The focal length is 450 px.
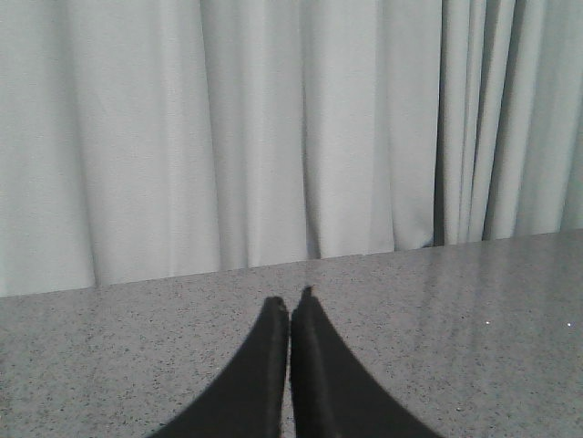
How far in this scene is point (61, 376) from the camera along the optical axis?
1.286 ft

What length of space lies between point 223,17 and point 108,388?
0.43 meters

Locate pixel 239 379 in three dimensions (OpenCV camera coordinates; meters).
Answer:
(-0.009, 0.030, 0.076)

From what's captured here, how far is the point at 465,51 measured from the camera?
2.293 ft

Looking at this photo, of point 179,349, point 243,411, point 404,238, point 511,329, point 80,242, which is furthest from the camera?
point 404,238

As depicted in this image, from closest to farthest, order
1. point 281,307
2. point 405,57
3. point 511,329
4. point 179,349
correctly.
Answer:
point 281,307, point 179,349, point 511,329, point 405,57

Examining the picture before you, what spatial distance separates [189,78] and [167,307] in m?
0.27

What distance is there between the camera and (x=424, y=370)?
417 millimetres

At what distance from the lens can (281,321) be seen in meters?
0.10

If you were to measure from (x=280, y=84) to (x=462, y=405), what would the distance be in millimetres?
418

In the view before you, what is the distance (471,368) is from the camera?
42.4 cm

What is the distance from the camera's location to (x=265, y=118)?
58.5 cm

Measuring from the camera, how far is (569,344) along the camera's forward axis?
472 mm

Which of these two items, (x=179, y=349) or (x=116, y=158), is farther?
(x=116, y=158)

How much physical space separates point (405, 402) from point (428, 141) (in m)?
0.47

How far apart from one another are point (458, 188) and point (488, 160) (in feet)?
0.25

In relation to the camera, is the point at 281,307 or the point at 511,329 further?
the point at 511,329

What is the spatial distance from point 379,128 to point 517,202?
34.9 cm

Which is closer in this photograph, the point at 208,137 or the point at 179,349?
the point at 179,349

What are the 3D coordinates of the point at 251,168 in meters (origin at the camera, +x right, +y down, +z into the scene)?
(-0.055, -0.044, 0.607)

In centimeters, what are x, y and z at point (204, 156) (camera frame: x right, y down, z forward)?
(-11.2, -5.7, 57.4)

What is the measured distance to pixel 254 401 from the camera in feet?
0.23

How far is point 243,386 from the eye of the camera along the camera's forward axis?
74 mm
